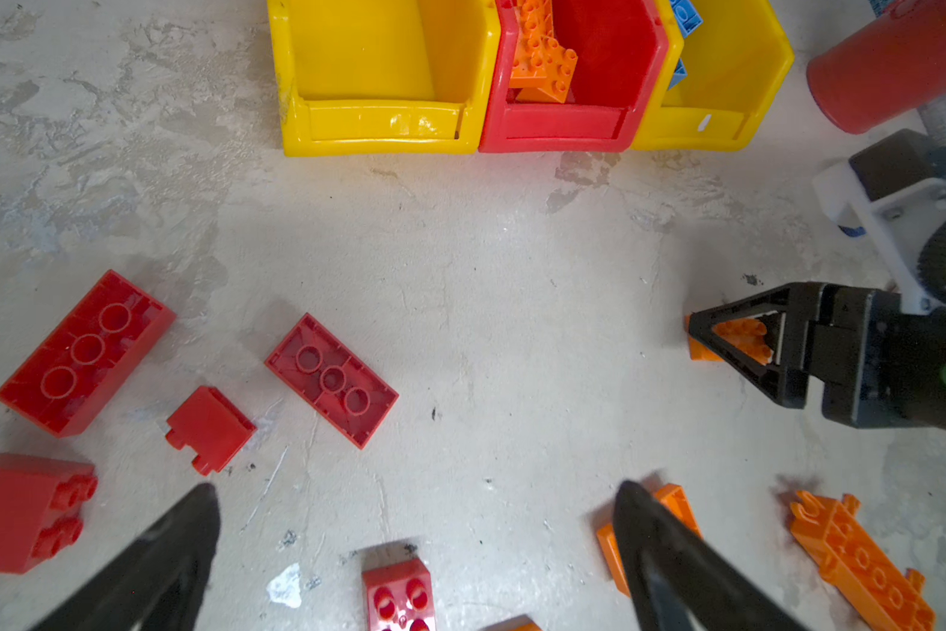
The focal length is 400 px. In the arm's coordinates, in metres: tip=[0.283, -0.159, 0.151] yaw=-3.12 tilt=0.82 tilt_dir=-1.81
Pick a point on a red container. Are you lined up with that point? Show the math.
Red container: at (608, 26)
Where the gripper would land if lowered vertically: (344, 450)
Offset right in the image ≈ 0.169 m
Offset up in the image ≈ 0.262 m
Image right, in the arm's axes = (cos(yaw), sin(yaw)) = (cos(-3.12), sin(-3.12)) = (-1.000, -0.022)
Image up, in the arm's axes = (-sin(yaw), cos(yaw)) = (0.022, -1.000)
Move = offset right * image right + offset up * image up = 0.169 * (-1.000, -0.022) + 0.262 * (0.022, -1.000) = (-0.163, -0.266) m
New position = tip + move = (0.283, -0.159) + (-0.163, -0.266) = (0.120, -0.425) m
Distance to move = sqrt((-0.163)^2 + (-0.266)^2) = 0.312 m
Lined up (within 0.02 m)? 0.312 >= 0.02, so no
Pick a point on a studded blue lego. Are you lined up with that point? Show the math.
Studded blue lego: at (688, 16)
Where the gripper would land if lowered vertically: (344, 450)
Offset right in the image ≈ 0.258 m
Offset up in the image ≈ 0.303 m
Image right, in the arm's axes = (cos(yaw), sin(yaw)) = (cos(-3.12), sin(-3.12)) = (-1.000, -0.022)
Image up, in the arm's axes = (-sin(yaw), cos(yaw)) = (0.022, -1.000)
Move = offset right * image right + offset up * image up = 0.258 * (-1.000, -0.022) + 0.303 * (0.022, -1.000) = (-0.251, -0.309) m
New position = tip + move = (0.283, -0.159) + (-0.251, -0.309) = (0.032, -0.468) m
Distance to move = sqrt((-0.251)^2 + (-0.309)^2) = 0.398 m
Lined up (within 0.02 m)? 0.398 >= 0.02, so no
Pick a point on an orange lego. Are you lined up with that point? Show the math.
Orange lego: at (856, 568)
Where the gripper would land if lowered vertically: (344, 450)
Offset right in the image ≈ 0.336 m
Offset up in the image ≈ -0.074 m
Image right, in the arm's axes = (cos(yaw), sin(yaw)) = (cos(-3.12), sin(-3.12)) = (-1.000, -0.022)
Image up, in the arm's axes = (-sin(yaw), cos(yaw)) = (0.022, -1.000)
Move = offset right * image right + offset up * image up = 0.336 * (-1.000, -0.022) + (-0.074) * (0.022, -1.000) = (-0.338, 0.067) m
New position = tip + move = (0.283, -0.159) + (-0.338, 0.067) = (-0.055, -0.092) m
Distance to move = sqrt((-0.338)^2 + 0.067^2) = 0.345 m
Lined up (within 0.02 m)? 0.345 >= 0.02, so no
